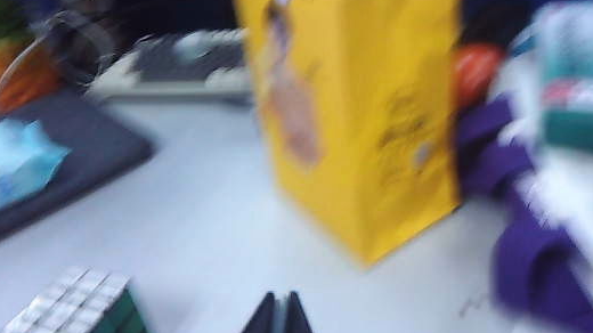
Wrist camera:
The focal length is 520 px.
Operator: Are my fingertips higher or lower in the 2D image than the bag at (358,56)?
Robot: lower
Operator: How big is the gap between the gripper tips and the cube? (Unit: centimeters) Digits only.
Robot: 27.9
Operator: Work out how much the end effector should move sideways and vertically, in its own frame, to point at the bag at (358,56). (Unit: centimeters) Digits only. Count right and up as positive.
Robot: 2.3, -6.5
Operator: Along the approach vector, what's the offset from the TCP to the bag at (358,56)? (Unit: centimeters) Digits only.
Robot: 23.1
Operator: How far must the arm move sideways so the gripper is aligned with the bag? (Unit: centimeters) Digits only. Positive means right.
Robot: 2.3
